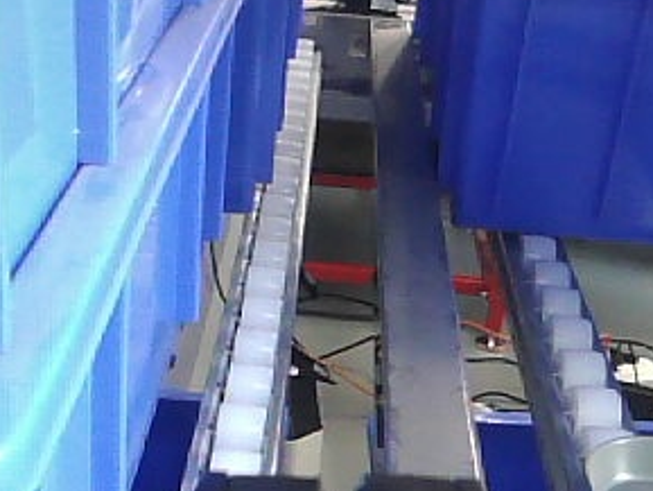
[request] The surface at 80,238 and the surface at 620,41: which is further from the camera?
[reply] the surface at 620,41
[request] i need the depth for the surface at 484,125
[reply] 66.5 cm
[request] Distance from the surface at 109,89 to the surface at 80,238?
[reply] 5.4 cm
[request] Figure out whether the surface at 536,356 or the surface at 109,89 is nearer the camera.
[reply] the surface at 109,89
